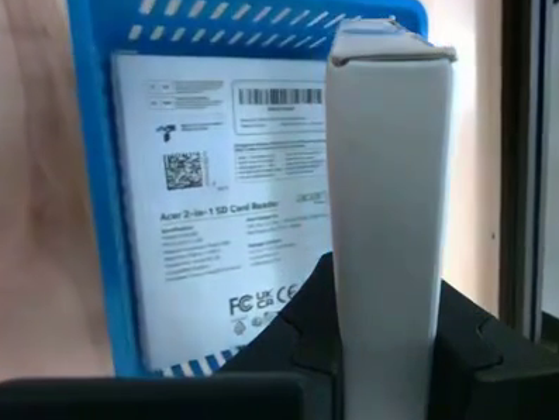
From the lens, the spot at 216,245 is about 7.1 in away.
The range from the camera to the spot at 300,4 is 5.6 in.
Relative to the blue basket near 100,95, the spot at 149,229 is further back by 1.8 in.
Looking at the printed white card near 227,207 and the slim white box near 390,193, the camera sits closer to the slim white box.
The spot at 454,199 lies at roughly 10.3 in from the camera.
